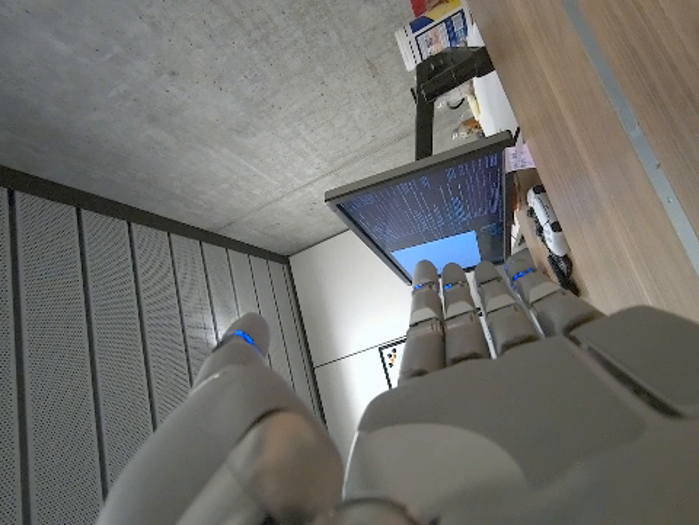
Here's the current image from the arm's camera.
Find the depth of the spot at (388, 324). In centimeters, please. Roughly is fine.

225 cm

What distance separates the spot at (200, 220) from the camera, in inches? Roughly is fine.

75 in

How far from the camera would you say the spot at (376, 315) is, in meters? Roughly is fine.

2.30 m

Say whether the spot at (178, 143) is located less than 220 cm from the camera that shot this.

Yep

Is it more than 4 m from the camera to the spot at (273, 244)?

Nope

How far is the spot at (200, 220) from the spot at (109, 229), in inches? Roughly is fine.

17 in

